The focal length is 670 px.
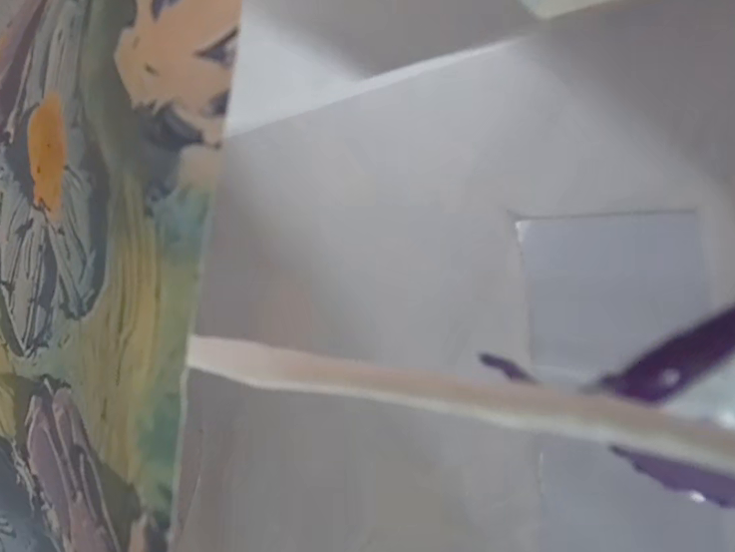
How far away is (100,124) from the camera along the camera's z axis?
0.089 metres

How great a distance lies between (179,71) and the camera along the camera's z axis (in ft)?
0.257

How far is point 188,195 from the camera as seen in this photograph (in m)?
0.076

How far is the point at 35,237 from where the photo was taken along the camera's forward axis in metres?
0.100

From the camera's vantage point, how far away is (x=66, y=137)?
0.094 metres

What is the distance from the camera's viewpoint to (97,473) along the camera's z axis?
88mm

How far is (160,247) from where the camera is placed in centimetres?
8.0

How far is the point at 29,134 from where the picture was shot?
0.101 meters

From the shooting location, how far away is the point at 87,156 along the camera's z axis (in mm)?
90
